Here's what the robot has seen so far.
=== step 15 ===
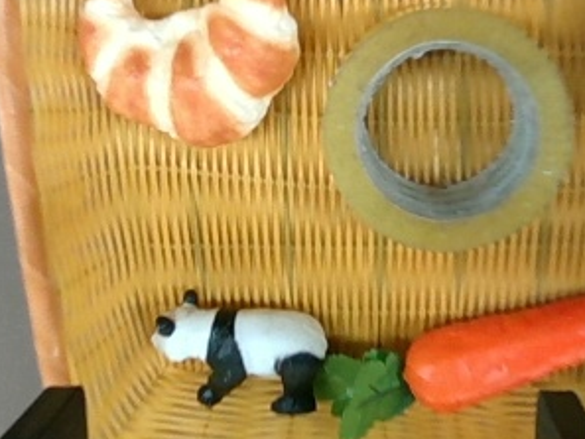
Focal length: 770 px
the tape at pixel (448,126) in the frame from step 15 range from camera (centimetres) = 38.5
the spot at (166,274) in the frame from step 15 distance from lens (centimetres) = 41.8
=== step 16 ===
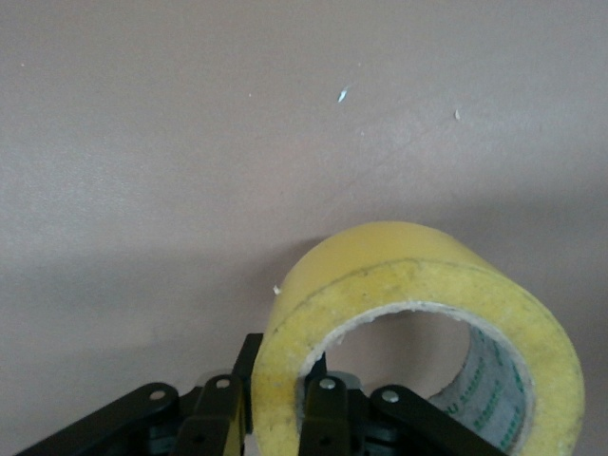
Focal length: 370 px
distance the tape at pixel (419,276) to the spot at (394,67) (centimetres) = 14.0
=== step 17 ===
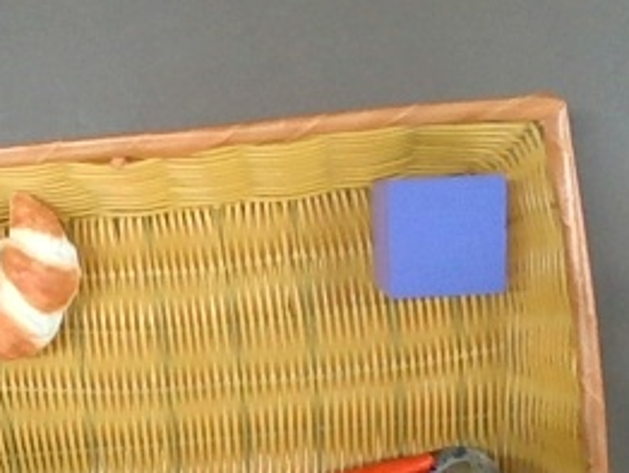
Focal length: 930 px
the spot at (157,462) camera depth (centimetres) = 54.0
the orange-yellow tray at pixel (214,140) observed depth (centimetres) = 48.4
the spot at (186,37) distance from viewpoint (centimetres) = 54.6
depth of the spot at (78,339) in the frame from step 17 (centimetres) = 53.8
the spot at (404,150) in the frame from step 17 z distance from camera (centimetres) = 51.2
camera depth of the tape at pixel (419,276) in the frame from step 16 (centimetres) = 11.2
